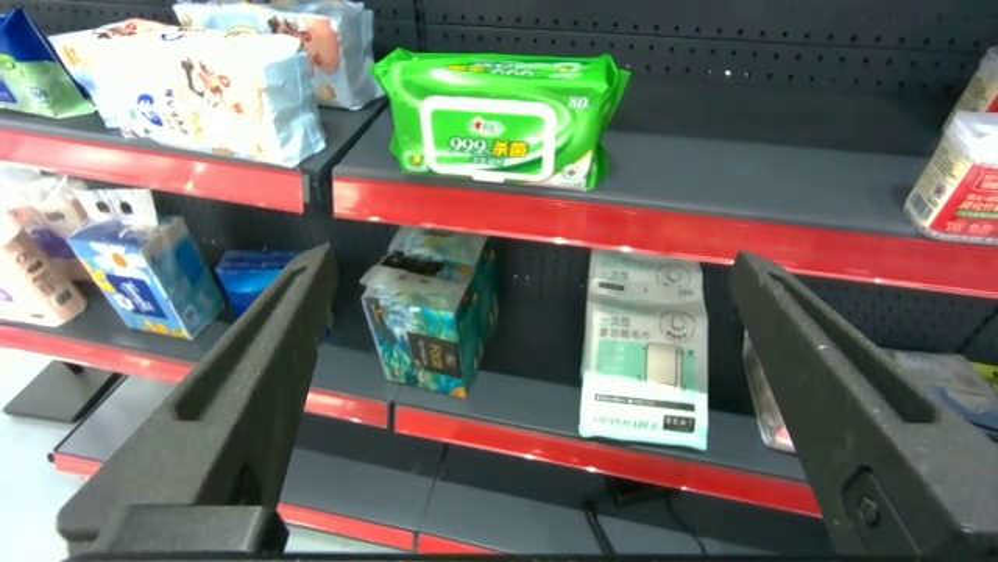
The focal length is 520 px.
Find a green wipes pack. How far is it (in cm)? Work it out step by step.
Position in the image: (498, 116)
Opposite edges: (392, 118), (609, 122)
Size in pixels = sqrt((609 - 392)^2 + (122 - 118)^2) = 217 px
Physical size: about 18.1 cm
Distance = focal length * physical size / size in pixels = 520 * 18.1 / 217 = 43.4 cm
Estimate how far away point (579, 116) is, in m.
0.414
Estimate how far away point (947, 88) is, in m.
0.582
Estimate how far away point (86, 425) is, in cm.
103.7
